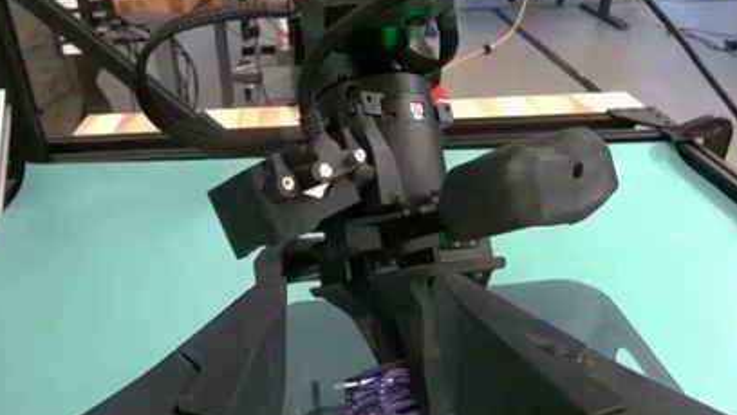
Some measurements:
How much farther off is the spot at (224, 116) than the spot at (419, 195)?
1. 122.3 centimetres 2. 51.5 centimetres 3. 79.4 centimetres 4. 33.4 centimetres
2
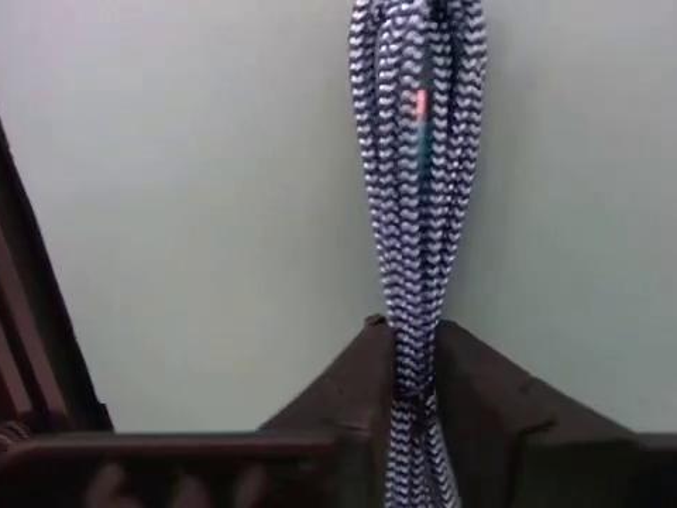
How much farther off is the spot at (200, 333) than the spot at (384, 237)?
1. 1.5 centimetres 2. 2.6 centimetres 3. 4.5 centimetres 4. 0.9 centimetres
3
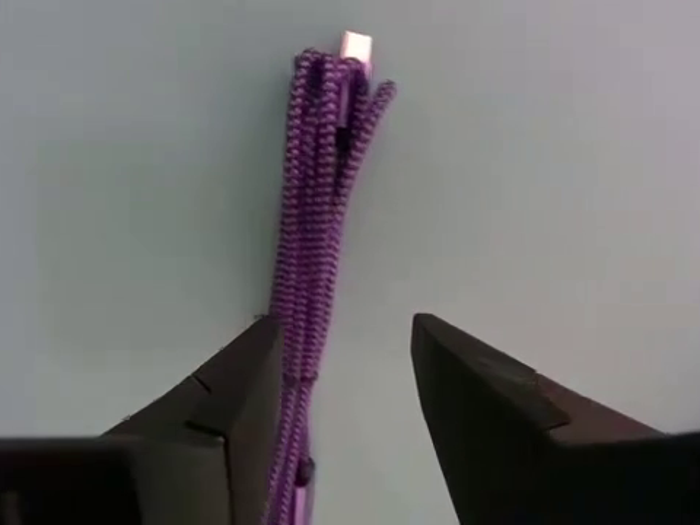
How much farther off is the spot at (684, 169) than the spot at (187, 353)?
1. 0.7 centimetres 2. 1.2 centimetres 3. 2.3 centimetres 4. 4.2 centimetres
3
